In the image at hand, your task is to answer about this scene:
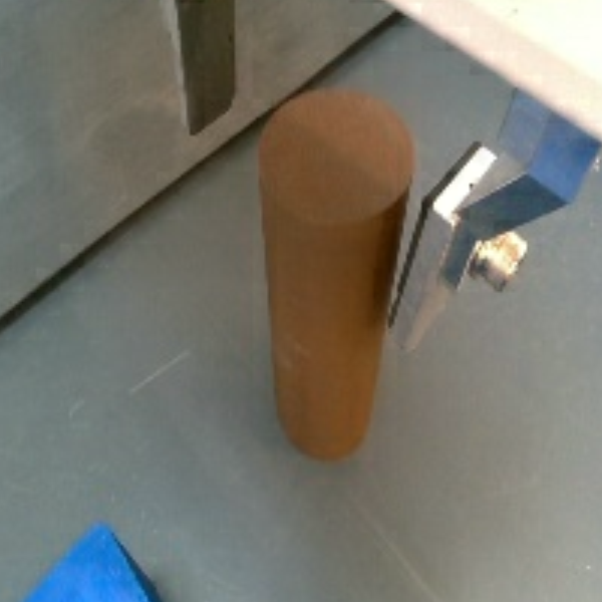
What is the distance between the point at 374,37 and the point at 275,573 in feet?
0.903

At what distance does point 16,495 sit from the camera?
18.1 cm

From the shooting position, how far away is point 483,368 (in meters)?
0.208

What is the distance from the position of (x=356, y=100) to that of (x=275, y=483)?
4.39 inches

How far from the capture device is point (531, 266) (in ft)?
0.769

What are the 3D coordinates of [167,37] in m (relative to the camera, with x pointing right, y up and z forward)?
(-0.073, 0.107, 0.249)

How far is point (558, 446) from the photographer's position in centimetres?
19.1

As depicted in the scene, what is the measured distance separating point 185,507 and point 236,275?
3.49 inches

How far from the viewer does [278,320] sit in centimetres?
14.6

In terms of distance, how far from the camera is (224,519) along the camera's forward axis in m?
0.178

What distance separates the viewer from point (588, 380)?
205mm

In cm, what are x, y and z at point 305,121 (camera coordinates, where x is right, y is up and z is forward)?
(0.1, 3.6, 12.7)

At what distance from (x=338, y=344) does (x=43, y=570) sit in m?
0.128

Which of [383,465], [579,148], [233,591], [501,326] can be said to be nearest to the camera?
[579,148]

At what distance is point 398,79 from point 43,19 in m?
0.208

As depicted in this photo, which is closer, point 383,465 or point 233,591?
point 233,591

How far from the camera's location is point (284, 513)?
17.9 centimetres

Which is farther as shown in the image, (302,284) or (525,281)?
(525,281)

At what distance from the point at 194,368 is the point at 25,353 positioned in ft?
0.267

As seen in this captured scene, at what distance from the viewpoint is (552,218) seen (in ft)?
0.819

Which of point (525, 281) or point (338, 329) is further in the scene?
point (525, 281)

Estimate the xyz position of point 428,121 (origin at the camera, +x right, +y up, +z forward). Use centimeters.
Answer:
(7.6, 8.1, 28.8)

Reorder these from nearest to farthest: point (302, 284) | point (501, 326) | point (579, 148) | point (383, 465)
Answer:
point (579, 148) → point (302, 284) → point (383, 465) → point (501, 326)
